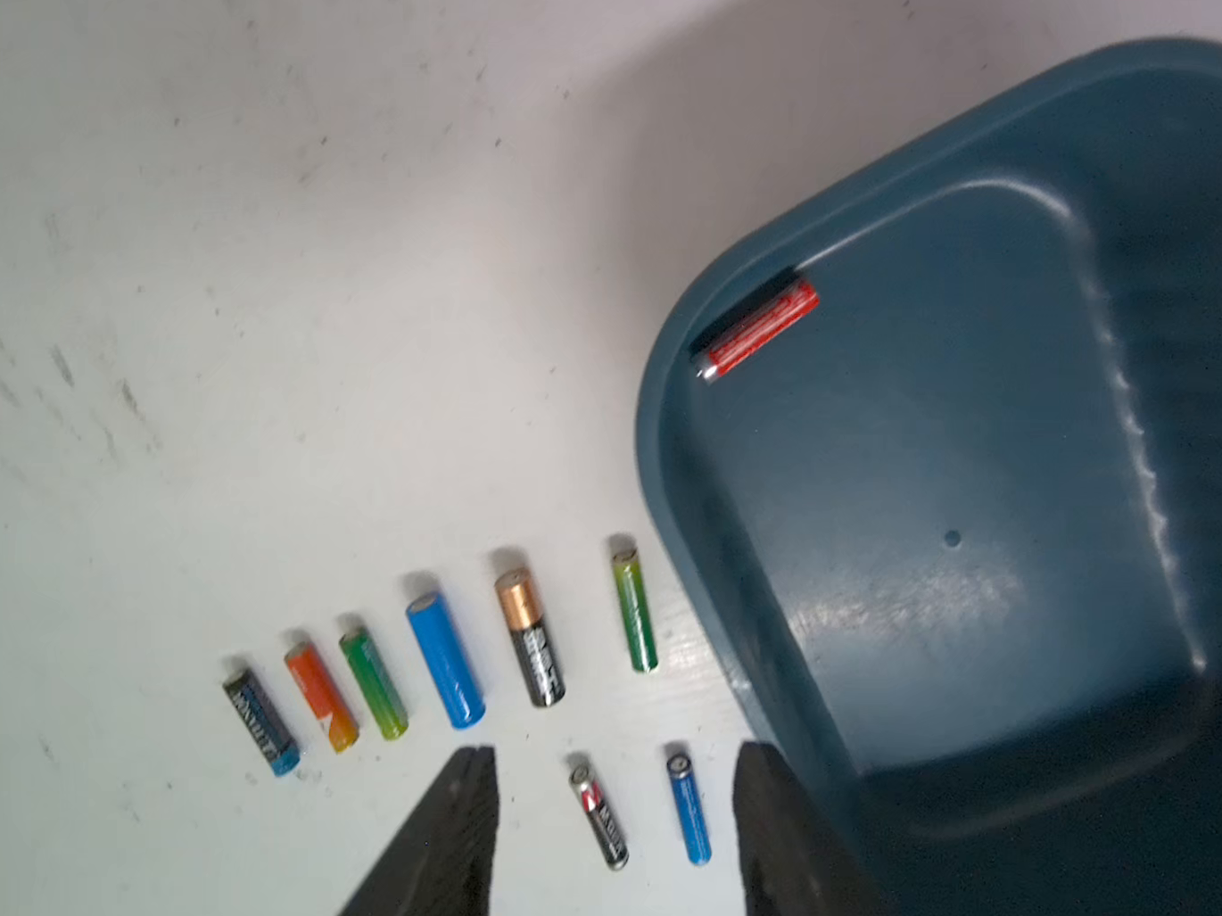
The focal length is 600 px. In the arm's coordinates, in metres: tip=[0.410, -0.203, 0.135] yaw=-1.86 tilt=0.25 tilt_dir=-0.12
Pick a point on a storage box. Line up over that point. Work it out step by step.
Storage box: pixel (980, 461)
Going straight down, the gripper lands at: (638, 502)
Error right in the image ≈ 0.117 m
Error up in the image ≈ 0.016 m
Image right, in the arm's axes = (cos(yaw), sin(yaw)) = (cos(-1.86), sin(-1.86)) = (-0.285, -0.958)
Image up, in the arm's axes = (-sin(yaw), cos(yaw)) = (0.958, -0.285)
Move = error right × image right + error up × image up = 0.117 × (-0.285, -0.958) + 0.016 × (0.958, -0.285) = (-0.018, -0.117) m
Target = tip + move = (0.410, -0.203) + (-0.018, -0.117) = (0.392, -0.320) m
Distance to move = √((-0.018)² + (-0.117)²) = 0.118 m
Lined up before the move (within 0.02 m)? 0.118 ≥ 0.02, so no
